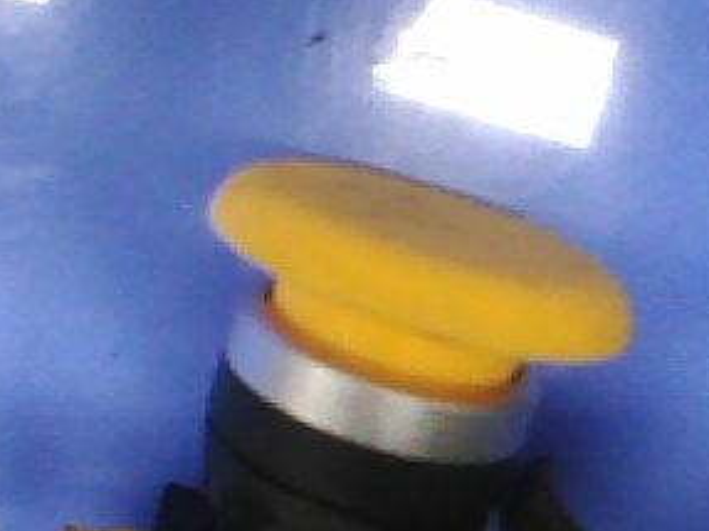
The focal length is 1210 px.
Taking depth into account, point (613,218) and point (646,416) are 2.2 centimeters apart.
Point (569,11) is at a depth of 12.6 centimeters.
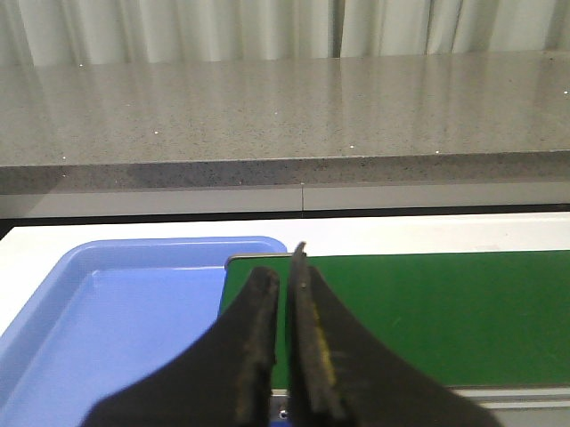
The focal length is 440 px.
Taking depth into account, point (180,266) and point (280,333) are 31.2 centimeters apart.
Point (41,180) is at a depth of 59.7 centimeters.
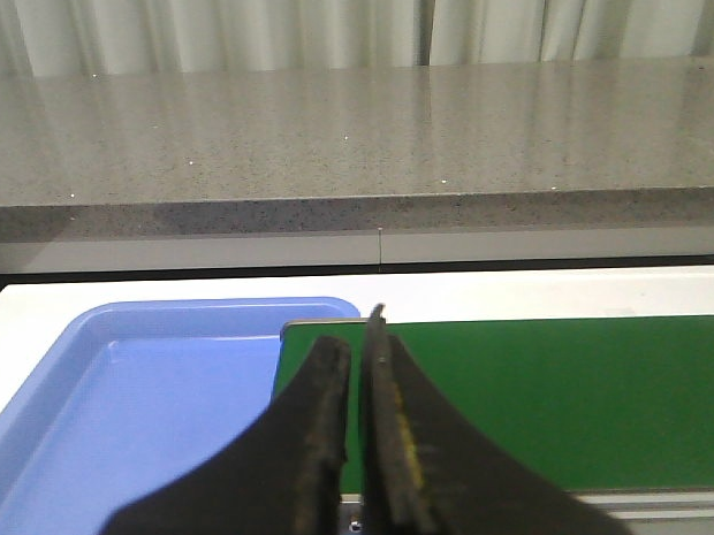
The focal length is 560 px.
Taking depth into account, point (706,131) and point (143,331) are 71.5 centimeters apart.
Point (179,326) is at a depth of 52.9 centimeters.
